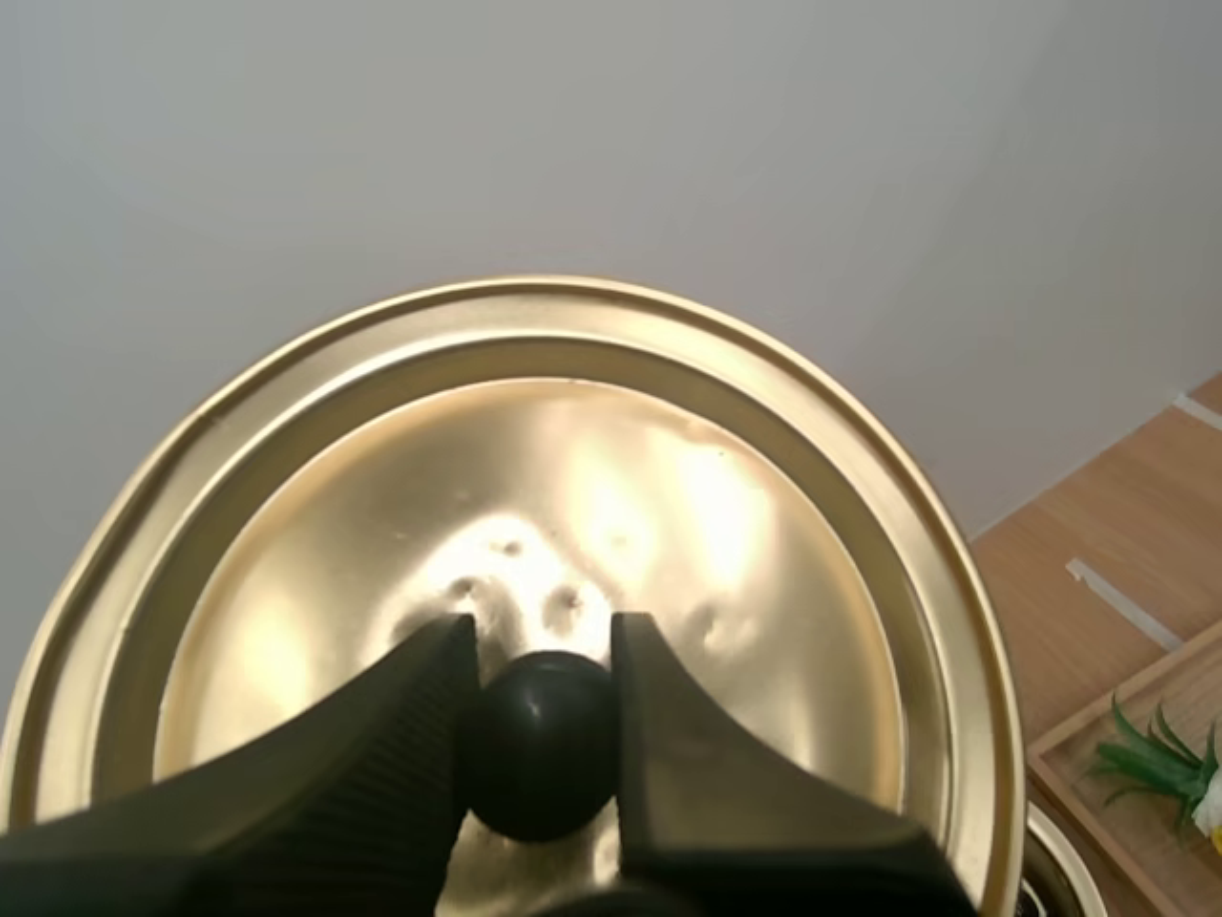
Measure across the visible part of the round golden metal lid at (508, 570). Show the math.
Real span: about 15.7 cm
Edges: (95, 533), (991, 614)
Span in the image = sqrt((991 - 95)^2 + (614 - 533)^2) = 900 px
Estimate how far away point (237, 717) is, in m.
0.133
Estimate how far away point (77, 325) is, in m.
0.248
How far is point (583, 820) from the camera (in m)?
0.114
